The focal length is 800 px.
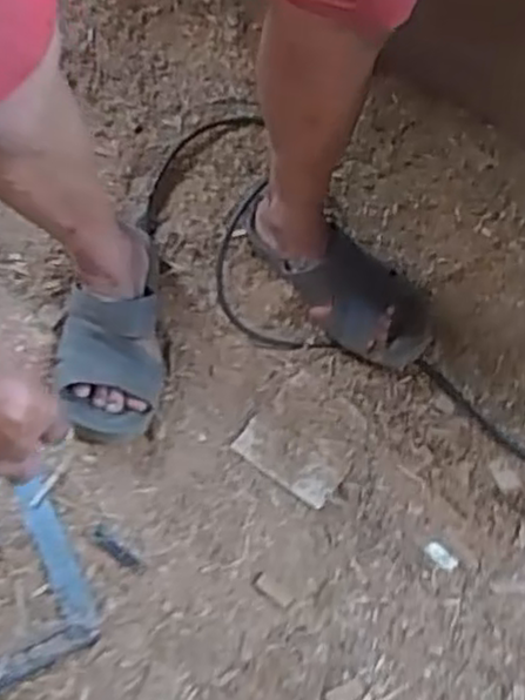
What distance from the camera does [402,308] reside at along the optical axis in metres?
0.98

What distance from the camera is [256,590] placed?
0.82 metres

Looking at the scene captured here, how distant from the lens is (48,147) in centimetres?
67.0

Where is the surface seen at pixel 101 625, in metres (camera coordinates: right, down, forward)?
(-0.155, 0.274, 0.813)

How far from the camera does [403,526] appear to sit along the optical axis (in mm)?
862

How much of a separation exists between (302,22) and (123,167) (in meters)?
0.46

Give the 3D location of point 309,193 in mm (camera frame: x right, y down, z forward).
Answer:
(54, -166, 869)

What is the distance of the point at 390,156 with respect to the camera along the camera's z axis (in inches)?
42.01

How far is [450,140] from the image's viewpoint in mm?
1039

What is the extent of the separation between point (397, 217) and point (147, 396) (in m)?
0.40

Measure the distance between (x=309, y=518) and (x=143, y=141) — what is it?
0.57m

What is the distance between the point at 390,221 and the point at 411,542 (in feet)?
1.37

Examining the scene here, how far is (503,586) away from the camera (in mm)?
829

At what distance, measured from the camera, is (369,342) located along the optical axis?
95.0 centimetres

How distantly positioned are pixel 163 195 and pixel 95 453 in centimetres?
36.4

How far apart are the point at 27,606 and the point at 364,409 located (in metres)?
0.41

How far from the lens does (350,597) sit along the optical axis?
0.82 metres

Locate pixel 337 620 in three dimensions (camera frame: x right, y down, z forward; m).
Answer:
(0.079, 0.277, 0.805)
